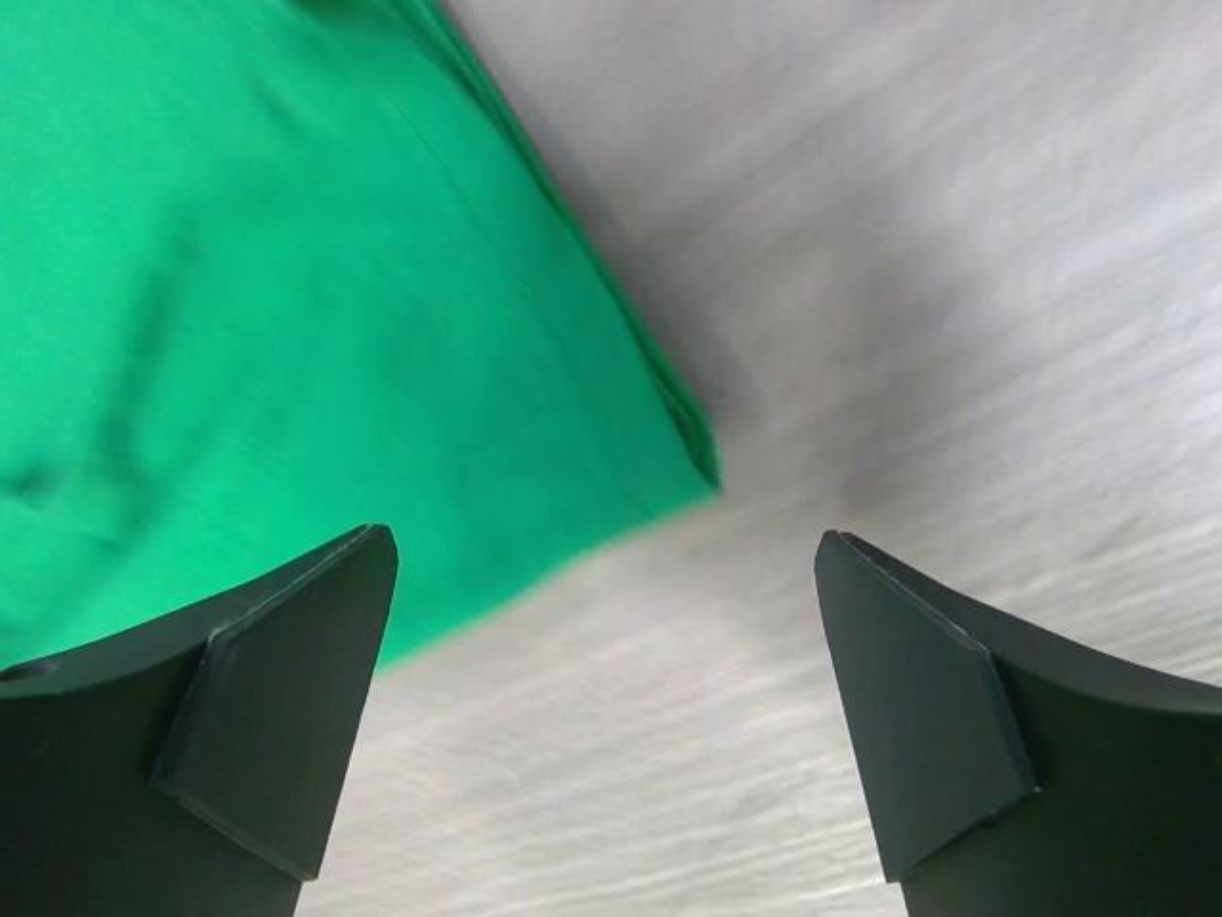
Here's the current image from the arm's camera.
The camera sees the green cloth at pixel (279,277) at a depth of 177 mm.
